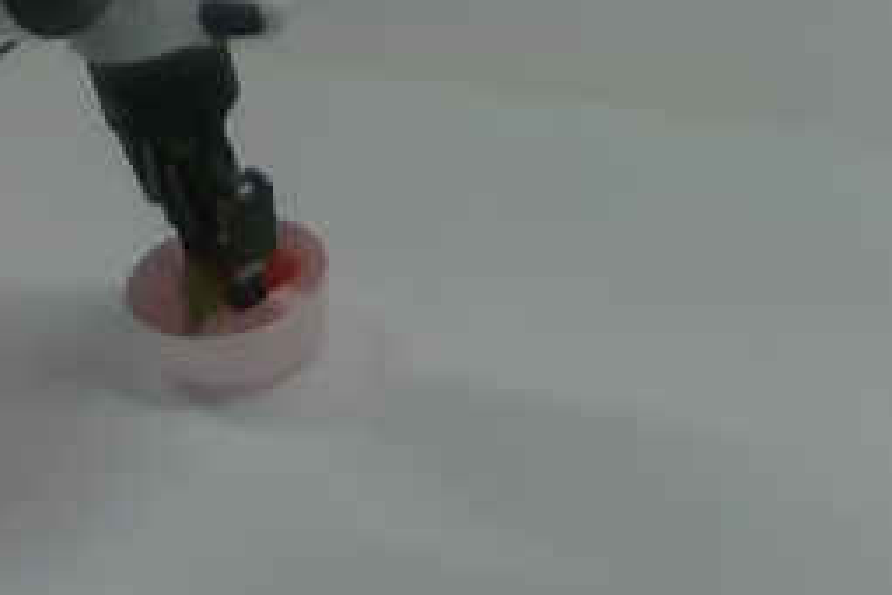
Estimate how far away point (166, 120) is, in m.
1.108
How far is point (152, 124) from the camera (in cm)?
111.0
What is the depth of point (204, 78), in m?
1.108
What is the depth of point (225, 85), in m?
1.123
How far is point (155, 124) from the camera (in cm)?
111.0
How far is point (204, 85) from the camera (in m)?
1.110
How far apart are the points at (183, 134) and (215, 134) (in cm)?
1.8
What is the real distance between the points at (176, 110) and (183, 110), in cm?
0.4
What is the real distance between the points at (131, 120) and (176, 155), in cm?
4.3
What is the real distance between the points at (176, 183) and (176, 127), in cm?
4.2
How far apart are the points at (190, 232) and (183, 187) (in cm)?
7.3
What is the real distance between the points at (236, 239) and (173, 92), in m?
0.087
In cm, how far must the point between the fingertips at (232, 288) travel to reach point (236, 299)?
3.1
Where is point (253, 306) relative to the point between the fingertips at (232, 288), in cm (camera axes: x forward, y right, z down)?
-2.8, 1.5, 0.9
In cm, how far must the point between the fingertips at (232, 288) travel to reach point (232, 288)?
3.5
